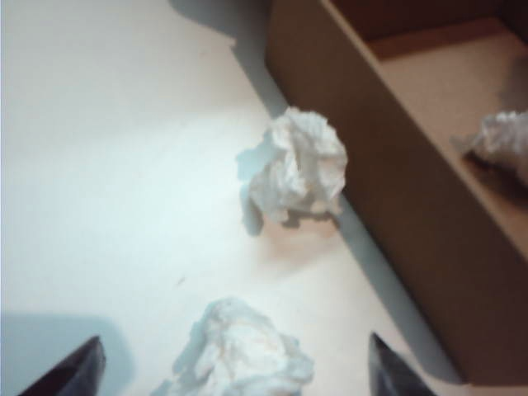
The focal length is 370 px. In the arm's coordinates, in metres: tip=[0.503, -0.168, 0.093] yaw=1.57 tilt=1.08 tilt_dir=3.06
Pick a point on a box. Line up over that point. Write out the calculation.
Box: at (445, 95)
Spot straight below the gripper: (229, 360)
Gap right in the picture ≈ 0.119 m
Gap up in the picture ≈ 0.156 m
Picture right, in the arm's axes = (cos(yaw), sin(yaw)) = (cos(1.57), sin(1.57)) = (0.001, 1.000)
Picture up, in the arm's axes = (-sin(yaw), cos(yaw)) = (-1.000, 0.001)
Move = gap right × picture right + gap up × picture up = 0.119 × (0.001, 1.000) + 0.156 × (-1.000, 0.001) = (-0.156, 0.119) m
Goal = tip + move = (0.503, -0.168) + (-0.156, 0.119) = (0.347, -0.049) m
Distance to move = √((-0.156)² + 0.119²) = 0.196 m
Already lined up (within 0.02 m)? 0.196 ≥ 0.02, so no
